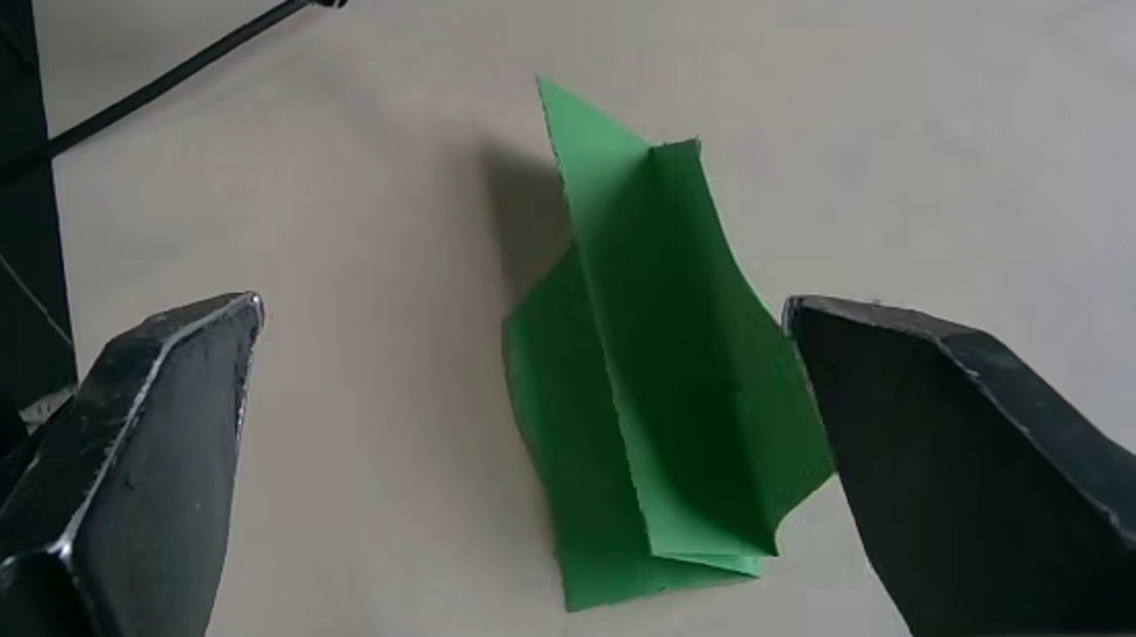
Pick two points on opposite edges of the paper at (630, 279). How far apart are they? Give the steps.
Actual size ≈ 13.1 cm
Endpoints: (582, 102), (712, 581)
Apparent size = √((712 − 582)² + (581 − 102)²) = 496 px
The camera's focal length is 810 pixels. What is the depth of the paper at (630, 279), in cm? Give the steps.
Distance = focal length × actual size / apparent size = 810 × 13.1 / 496 = 21.4 cm
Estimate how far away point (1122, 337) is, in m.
0.196
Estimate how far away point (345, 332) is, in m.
0.221
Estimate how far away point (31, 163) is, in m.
0.275
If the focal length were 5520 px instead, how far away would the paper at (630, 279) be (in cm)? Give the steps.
Distance = focal length × actual size / apparent size = 5520 × 13.1 / 496 = 145.8 cm
